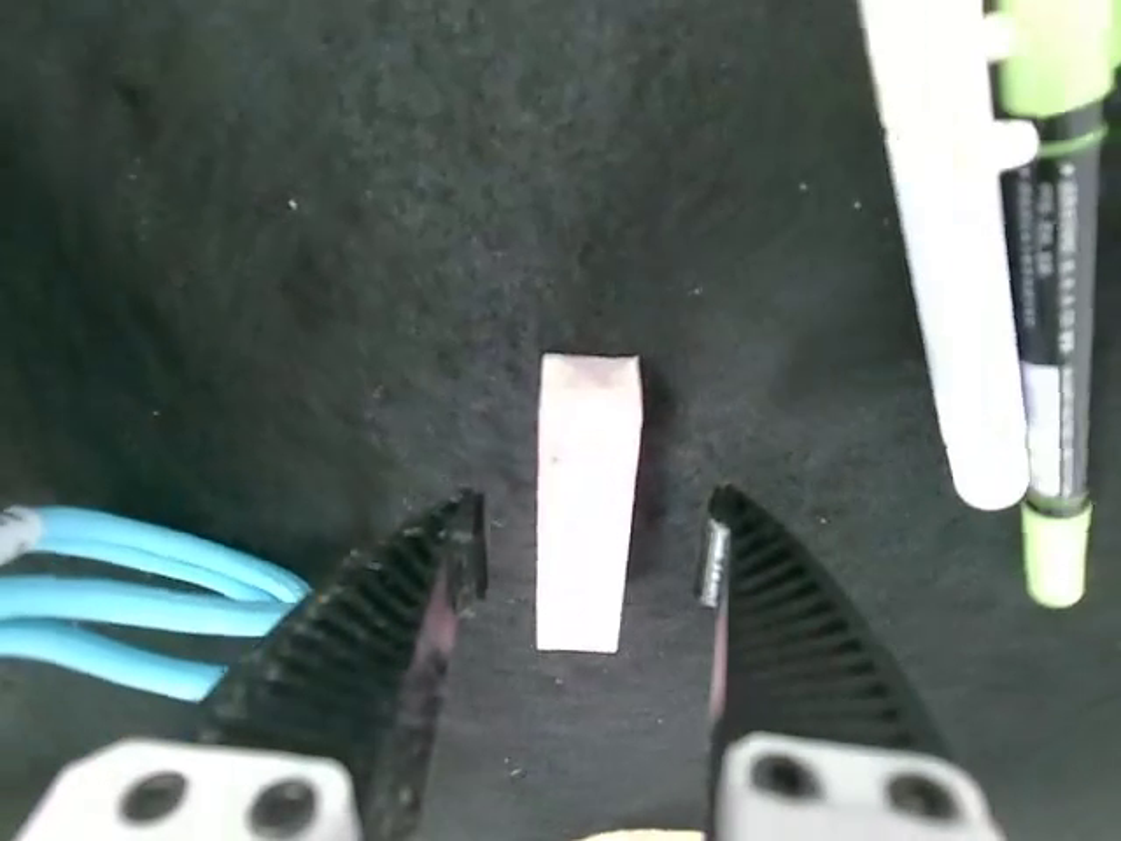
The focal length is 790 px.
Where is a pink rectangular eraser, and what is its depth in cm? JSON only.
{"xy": [585, 500], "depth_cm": 13.4}
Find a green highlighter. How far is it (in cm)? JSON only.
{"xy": [1051, 300], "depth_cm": 11.2}
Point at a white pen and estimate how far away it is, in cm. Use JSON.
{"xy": [946, 246], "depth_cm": 10.8}
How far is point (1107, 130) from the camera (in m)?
0.107
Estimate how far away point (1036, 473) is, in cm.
13.3
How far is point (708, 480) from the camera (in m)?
0.147
